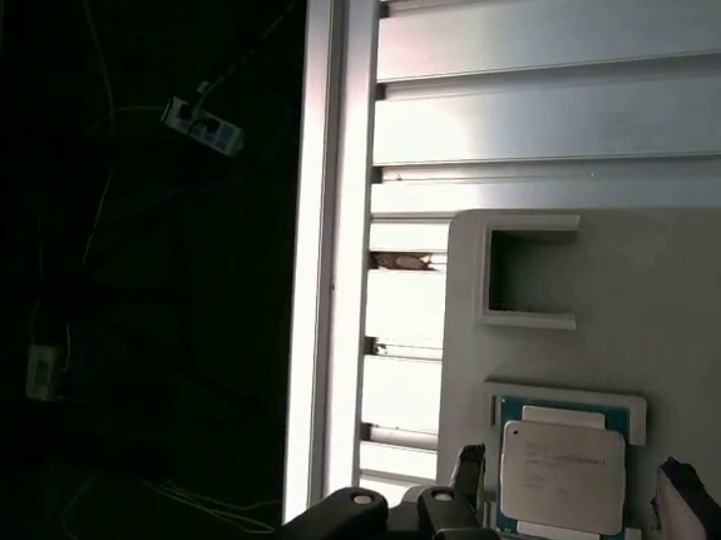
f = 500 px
Prompt: Find the real distance, not the image one, between point (x=526, y=232) and point (x=241, y=253). In cm, please. Round it. Spell it out.
Response: One hundred centimetres

Prompt: does point (x=1, y=360) sit further than 71 centimetres away from the lens
Response: Yes

Prompt: If you measured straight from the cpu at (x=561, y=469) to point (x=489, y=415) with a ruler, what would you get, in cm? Round it. Spell it out.
Response: Three centimetres

